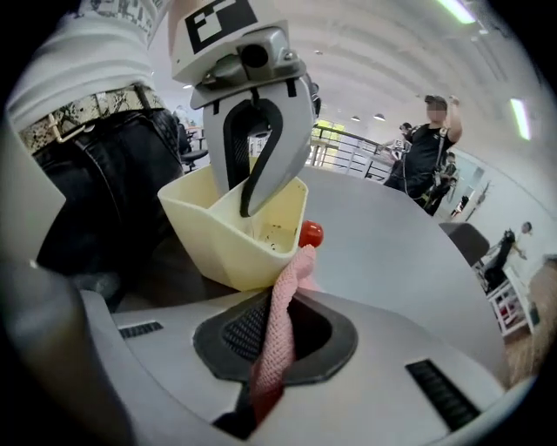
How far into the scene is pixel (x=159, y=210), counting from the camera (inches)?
6.7in
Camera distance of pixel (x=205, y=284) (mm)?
130mm
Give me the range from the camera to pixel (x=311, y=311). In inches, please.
2.6in
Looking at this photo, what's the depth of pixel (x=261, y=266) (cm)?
8.2cm
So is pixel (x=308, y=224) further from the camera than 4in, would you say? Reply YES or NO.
YES
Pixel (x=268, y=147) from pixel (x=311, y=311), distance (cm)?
11.0cm
